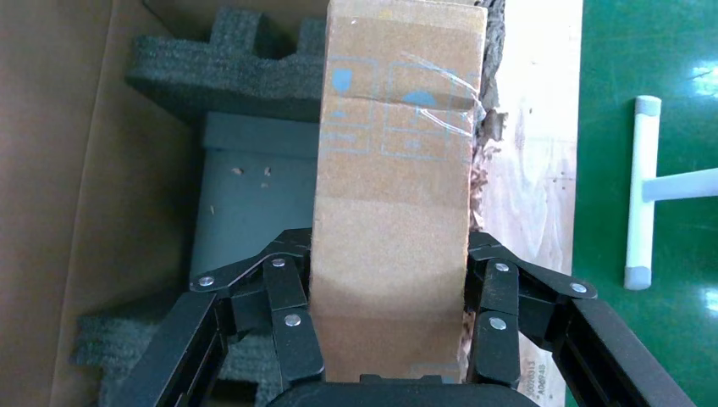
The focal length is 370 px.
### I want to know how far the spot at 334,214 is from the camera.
4.8 inches

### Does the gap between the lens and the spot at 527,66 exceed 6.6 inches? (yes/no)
yes

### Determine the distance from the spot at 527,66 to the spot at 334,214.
14.4 inches

